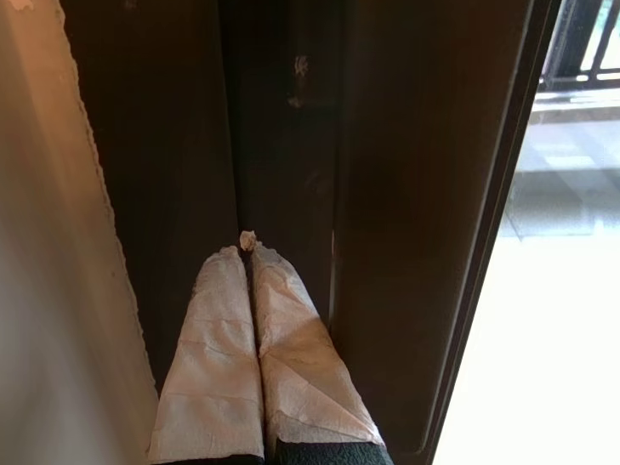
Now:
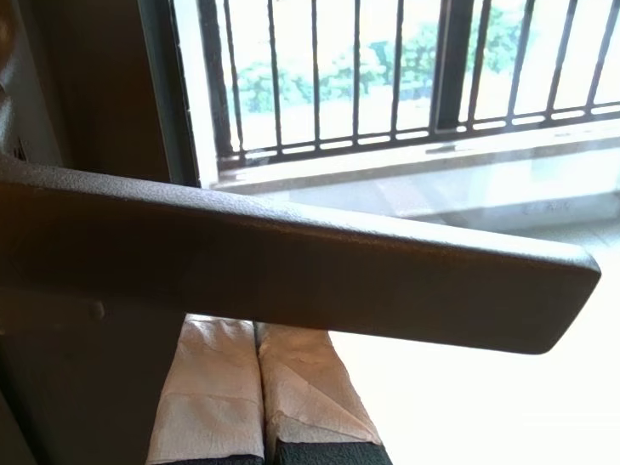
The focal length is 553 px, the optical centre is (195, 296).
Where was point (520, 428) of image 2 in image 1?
[610, 404]
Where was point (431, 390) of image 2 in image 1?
[514, 355]
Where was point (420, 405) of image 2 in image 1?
[500, 369]
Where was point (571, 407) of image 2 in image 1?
out of view
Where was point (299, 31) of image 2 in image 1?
out of view
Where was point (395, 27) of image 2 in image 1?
out of view
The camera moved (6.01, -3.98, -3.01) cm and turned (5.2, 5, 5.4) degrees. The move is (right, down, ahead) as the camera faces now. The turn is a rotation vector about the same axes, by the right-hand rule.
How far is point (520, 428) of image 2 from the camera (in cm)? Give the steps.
Match in image 1: (610, 404)
Lens distortion: too large to triangulate
Estimated depth ≈ 118.5 cm
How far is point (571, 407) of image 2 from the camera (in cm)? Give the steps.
Match in image 1: out of view, so can't triangulate
Estimated depth ≈ 120.5 cm
